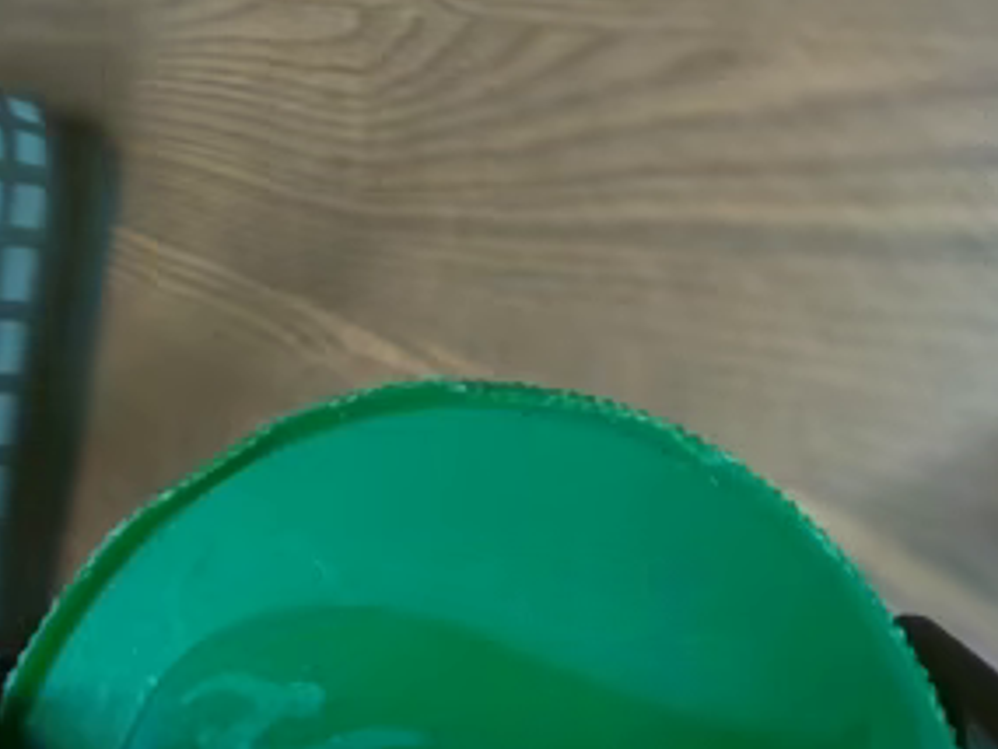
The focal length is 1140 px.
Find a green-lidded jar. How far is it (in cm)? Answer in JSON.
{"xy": [474, 652], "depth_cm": 7.4}
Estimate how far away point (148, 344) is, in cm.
56.3
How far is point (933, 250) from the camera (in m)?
0.29
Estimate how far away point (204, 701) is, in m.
0.07
